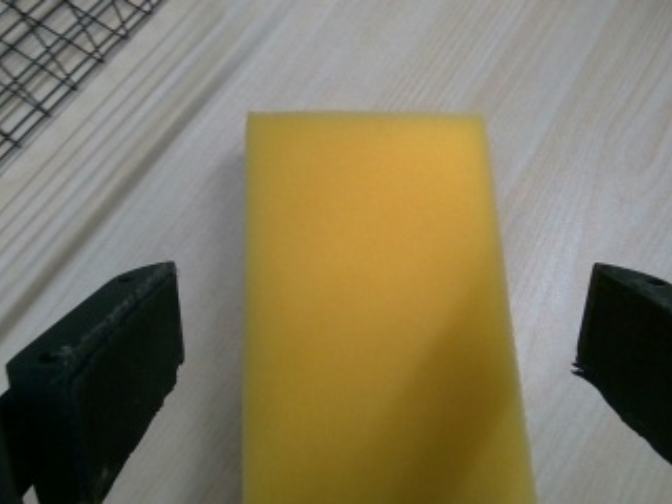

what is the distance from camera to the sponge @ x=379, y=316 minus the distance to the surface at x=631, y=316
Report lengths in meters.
about 0.04 m

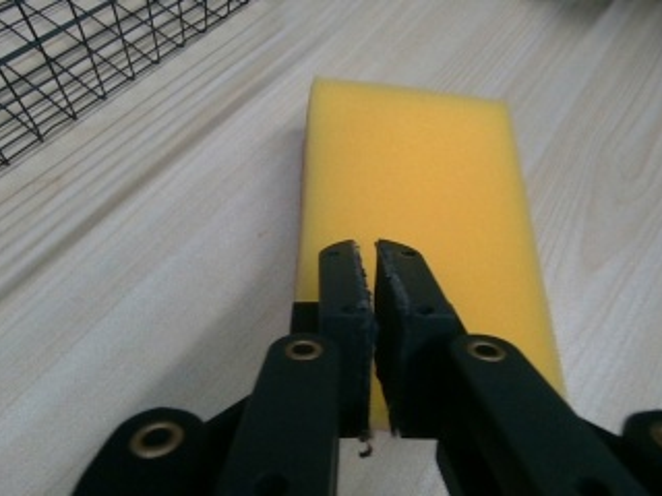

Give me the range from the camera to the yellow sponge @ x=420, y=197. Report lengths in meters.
about 0.13 m

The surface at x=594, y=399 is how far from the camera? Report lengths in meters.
about 0.15 m

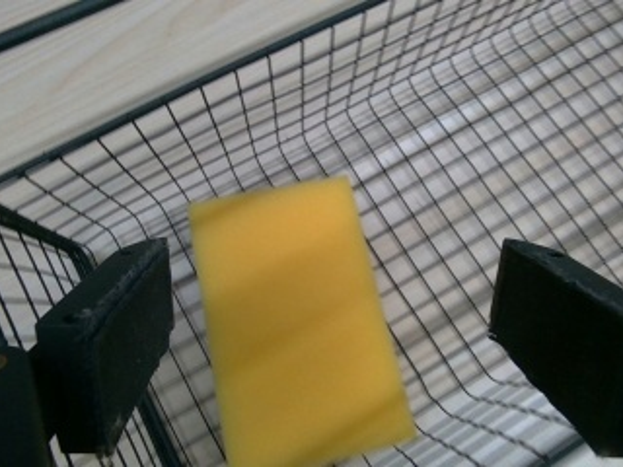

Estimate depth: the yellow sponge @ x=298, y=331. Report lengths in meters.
about 0.16 m

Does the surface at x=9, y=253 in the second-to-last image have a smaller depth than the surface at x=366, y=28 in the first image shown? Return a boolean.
true

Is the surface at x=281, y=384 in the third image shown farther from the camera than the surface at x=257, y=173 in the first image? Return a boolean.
true

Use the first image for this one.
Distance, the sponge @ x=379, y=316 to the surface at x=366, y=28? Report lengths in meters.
about 0.12 m

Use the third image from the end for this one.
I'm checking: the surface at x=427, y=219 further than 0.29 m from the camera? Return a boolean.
false

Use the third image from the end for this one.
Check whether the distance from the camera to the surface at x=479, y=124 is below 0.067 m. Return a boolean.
false

